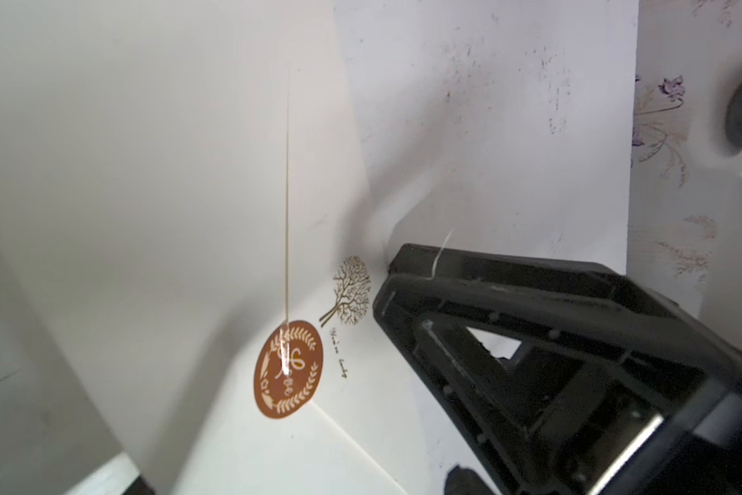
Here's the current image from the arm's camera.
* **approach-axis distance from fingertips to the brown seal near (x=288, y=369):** 44 mm
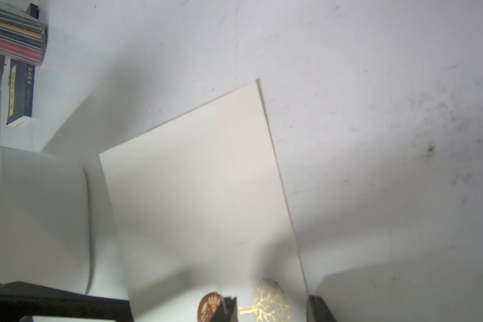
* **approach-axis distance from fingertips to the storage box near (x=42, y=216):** 91 mm
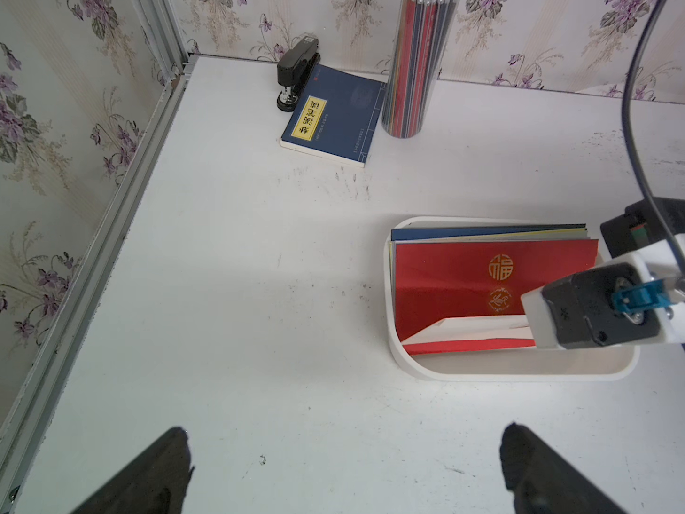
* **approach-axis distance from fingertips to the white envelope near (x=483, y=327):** 170 mm
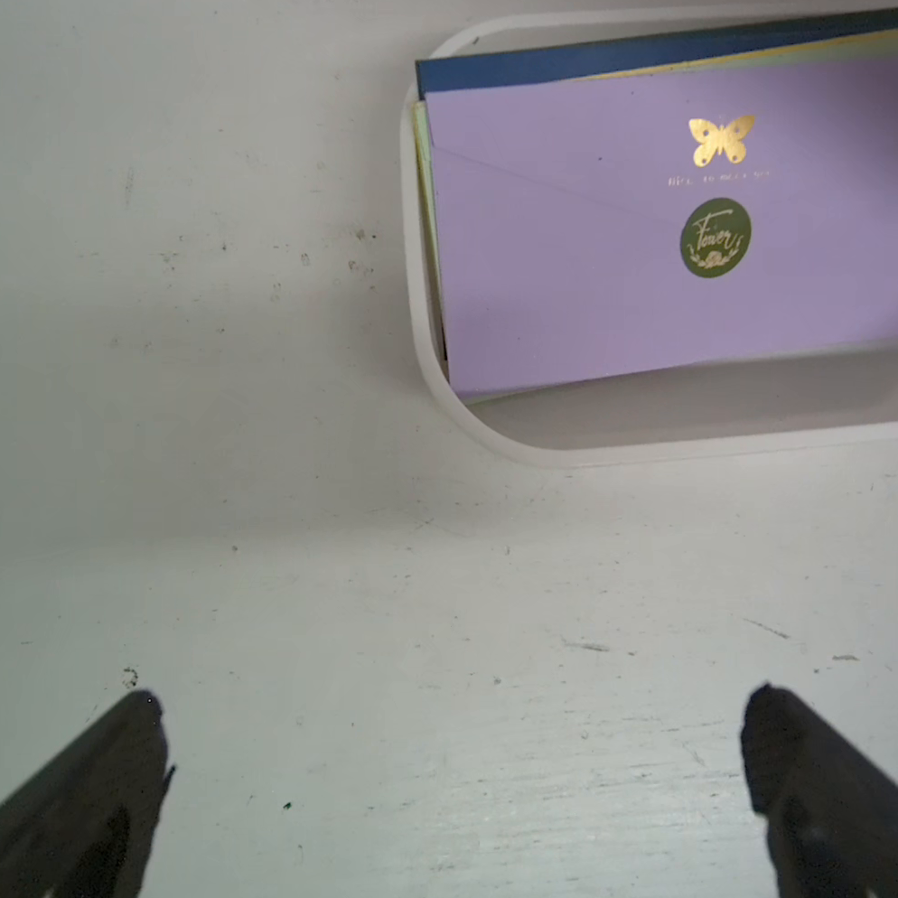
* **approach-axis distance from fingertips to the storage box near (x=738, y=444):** 132 mm
